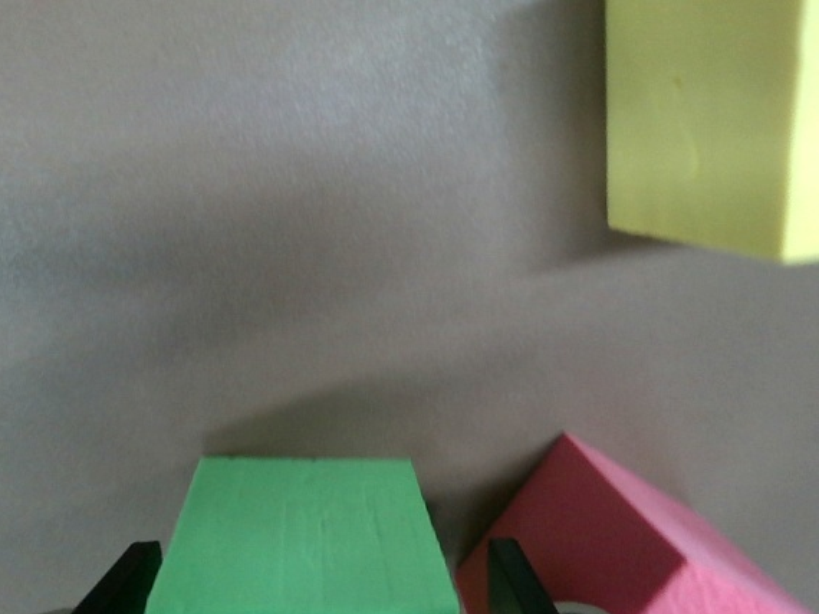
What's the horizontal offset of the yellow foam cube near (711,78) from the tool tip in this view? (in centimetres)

Right by 7.5cm

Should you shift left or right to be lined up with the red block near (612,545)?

Right

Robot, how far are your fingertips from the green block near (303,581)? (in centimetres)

5.2cm

